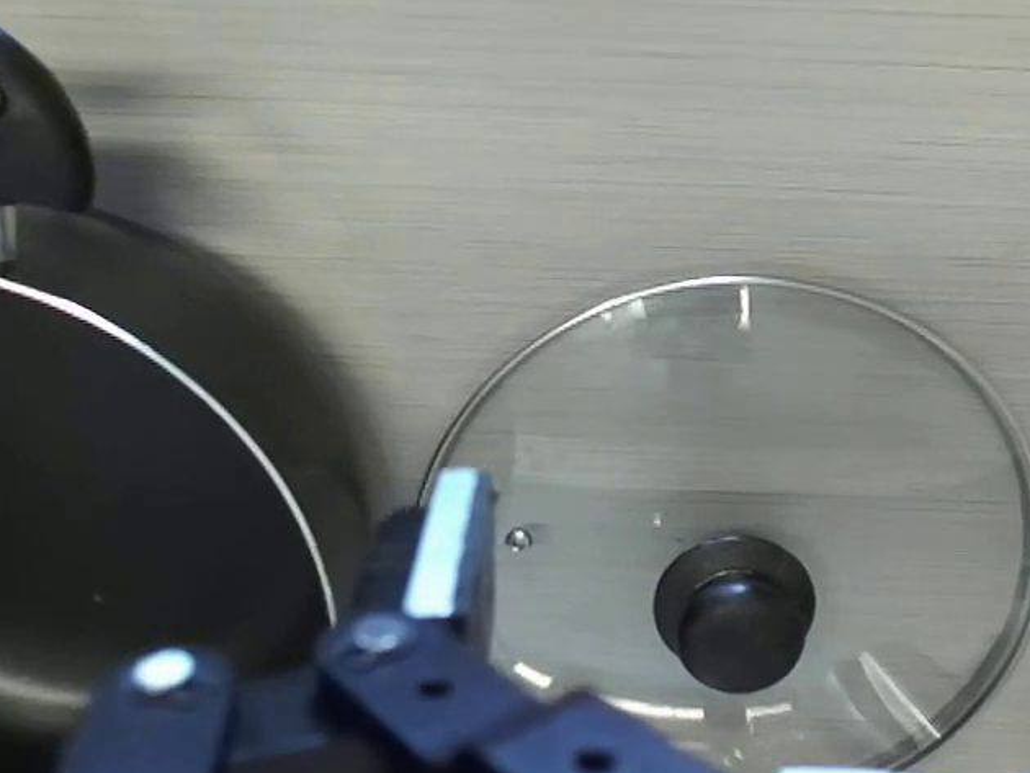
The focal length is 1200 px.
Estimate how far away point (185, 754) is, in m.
0.098
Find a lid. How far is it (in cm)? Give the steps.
Pixel: (744, 443)
Edge pixels: (481, 390), (1021, 644)
Size in pixels = √((1021 − 481)² + (644 − 390)²) = 597 px
Physical size ≈ 23.9 cm
Distance = focal length × physical size ÷ size in pixels = 1200 × 23.9 ÷ 597 = 48.0 cm
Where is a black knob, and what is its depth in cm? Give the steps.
Pixel: (738, 585)
Edge pixels: (689, 550), (789, 671)
Size in pixels = √((789 − 689)² + (671 − 550)²) = 157 px
Physical size ≈ 5.5 cm
Distance = focal length × physical size ÷ size in pixels = 1200 × 5.5 ÷ 157 = 42.0 cm
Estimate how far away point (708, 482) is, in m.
0.466
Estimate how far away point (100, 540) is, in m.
0.479
